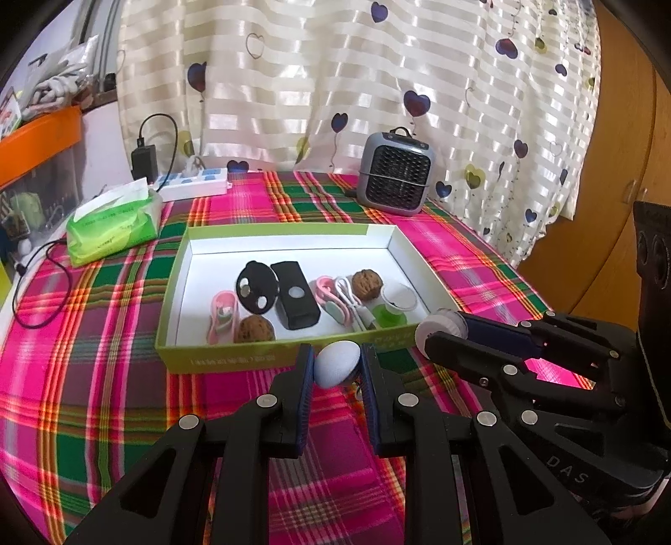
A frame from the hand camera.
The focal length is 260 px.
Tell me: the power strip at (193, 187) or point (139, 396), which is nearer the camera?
Point (139, 396), I think.
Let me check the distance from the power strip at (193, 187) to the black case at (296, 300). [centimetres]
Somewhere around 30.2 centimetres.
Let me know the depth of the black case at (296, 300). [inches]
Roughly 8.0 inches from the viewpoint.
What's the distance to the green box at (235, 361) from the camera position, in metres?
Roughly 0.159 metres from the viewpoint.
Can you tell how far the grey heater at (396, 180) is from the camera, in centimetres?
I'd estimate 38.2 centimetres.
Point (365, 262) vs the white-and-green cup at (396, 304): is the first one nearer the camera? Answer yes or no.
No.
